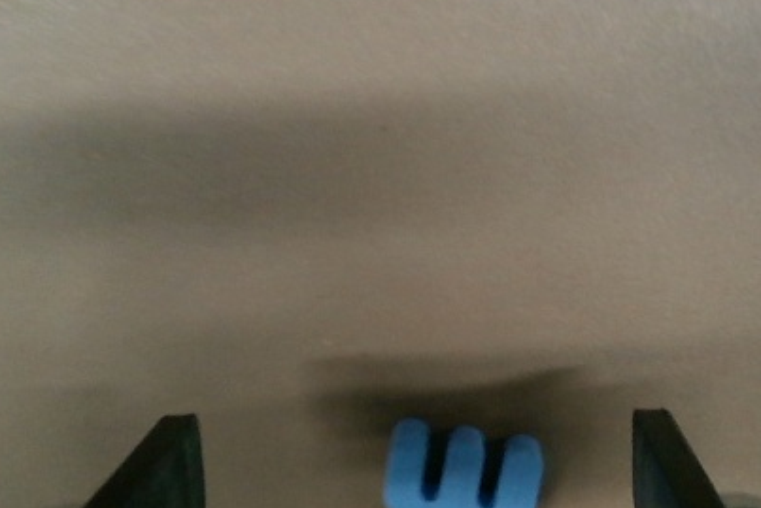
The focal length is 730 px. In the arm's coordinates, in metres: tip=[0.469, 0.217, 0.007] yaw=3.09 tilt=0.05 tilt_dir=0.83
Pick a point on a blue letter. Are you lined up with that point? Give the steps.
Blue letter: at (465, 478)
Where the gripper would land: (422, 395)
Offset right in the image: about 0.010 m
Offset up in the image: about -0.017 m
Image right, in the arm's axes = (cos(yaw), sin(yaw)) = (cos(3.09), sin(3.09)) = (-0.999, 0.052)
Image up, in the arm's axes = (-sin(yaw), cos(yaw)) = (-0.052, -0.999)
Move = offset right * image right + offset up * image up = 0.010 * (-0.999, 0.052) + (-0.017) * (-0.052, -0.999) = (-0.009, 0.018) m
Goal = tip + move = (0.469, 0.217) + (-0.009, 0.018) = (0.460, 0.235) m
Length of the move = sqrt((-0.009)^2 + 0.018^2) = 0.02012 m
Lined up (within 0.02 m)? 0.02012 >= 0.02, so no
